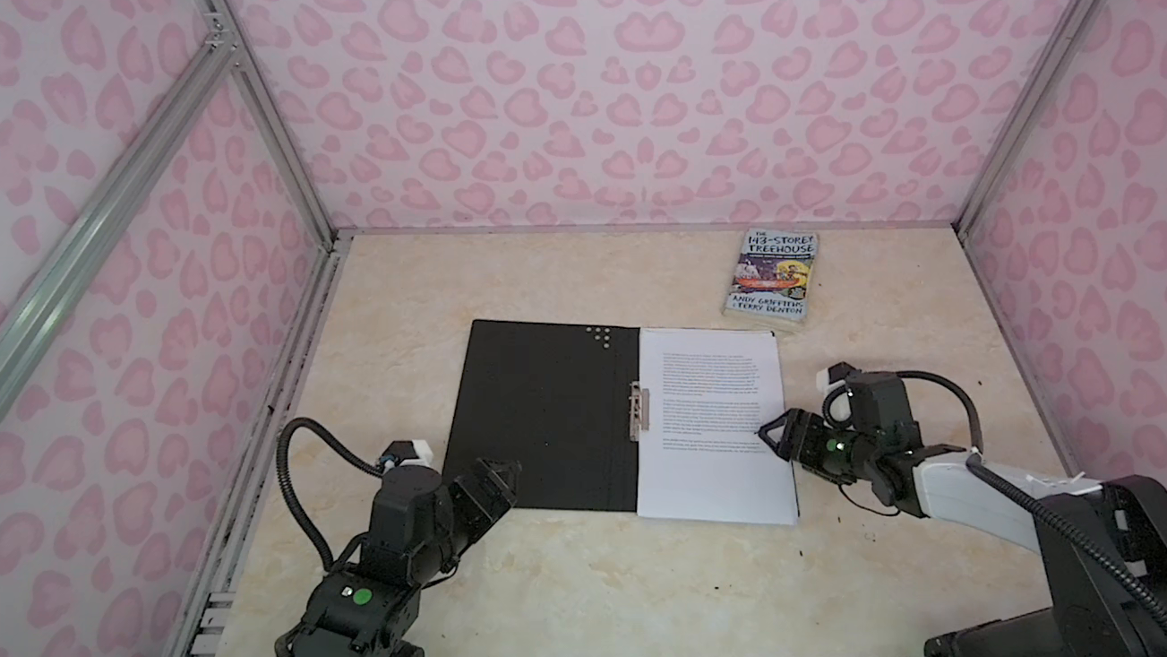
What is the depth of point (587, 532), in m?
0.88
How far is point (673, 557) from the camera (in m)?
0.86
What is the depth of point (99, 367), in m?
0.74
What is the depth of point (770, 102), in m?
1.08
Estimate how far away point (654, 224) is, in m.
1.26
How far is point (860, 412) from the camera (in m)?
0.77
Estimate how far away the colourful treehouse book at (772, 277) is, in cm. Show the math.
Endpoints: (730, 267), (813, 287)
Actual size ≈ 13.9 cm
Size in the image = √((813 − 730)² + (287 − 267)²) = 85 px
Focal length ≈ 670 px
Distance from the camera = focal length × actual size / size in the image = 670 × 13.9 / 85 = 109.6 cm
